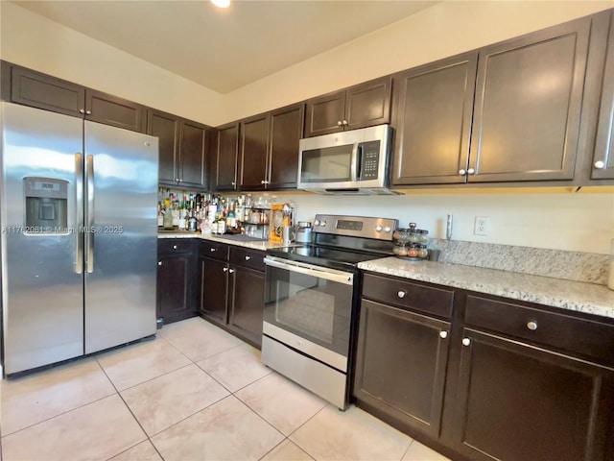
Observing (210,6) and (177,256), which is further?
(177,256)

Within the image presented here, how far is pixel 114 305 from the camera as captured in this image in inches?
82.5

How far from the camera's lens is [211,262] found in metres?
2.67

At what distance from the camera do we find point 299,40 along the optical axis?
2.38 m

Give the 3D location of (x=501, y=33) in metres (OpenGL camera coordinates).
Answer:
(1.21, 1.23, -1.66)

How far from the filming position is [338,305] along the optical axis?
1.62 m

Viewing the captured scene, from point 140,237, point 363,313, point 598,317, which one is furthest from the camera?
point 140,237

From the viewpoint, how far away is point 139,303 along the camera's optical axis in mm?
2232

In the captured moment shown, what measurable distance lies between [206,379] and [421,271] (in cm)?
161

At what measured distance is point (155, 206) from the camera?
7.35 feet

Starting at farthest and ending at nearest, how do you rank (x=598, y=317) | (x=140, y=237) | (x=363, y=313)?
1. (x=140, y=237)
2. (x=363, y=313)
3. (x=598, y=317)

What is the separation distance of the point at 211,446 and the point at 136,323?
1.33 metres

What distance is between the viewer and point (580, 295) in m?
1.10

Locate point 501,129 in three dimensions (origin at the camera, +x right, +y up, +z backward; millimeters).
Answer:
(1009, 526, -1382)

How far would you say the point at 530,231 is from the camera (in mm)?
1537

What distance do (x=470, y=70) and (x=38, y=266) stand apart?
9.59ft

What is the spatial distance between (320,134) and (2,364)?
2688 mm

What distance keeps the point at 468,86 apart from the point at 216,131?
2.60 meters

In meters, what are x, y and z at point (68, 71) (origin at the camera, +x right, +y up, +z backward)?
(-2.18, 1.45, -2.43)

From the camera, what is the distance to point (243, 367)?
2029 mm

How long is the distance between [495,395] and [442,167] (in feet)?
3.82

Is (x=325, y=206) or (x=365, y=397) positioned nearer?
(x=365, y=397)

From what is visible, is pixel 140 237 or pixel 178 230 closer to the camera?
pixel 140 237
